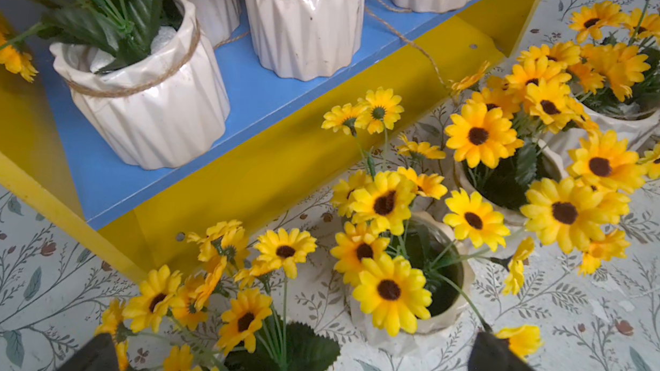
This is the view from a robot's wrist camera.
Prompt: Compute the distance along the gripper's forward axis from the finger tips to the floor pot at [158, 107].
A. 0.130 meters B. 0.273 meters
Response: A

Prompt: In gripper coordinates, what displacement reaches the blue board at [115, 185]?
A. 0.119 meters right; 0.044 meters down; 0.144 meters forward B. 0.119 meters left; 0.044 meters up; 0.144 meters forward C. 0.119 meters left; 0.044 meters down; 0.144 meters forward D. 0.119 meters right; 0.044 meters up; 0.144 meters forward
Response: C

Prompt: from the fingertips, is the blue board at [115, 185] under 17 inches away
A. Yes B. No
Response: A

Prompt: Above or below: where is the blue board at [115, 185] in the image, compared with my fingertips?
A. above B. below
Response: A

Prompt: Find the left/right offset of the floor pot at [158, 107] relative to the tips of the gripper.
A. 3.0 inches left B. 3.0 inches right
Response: A

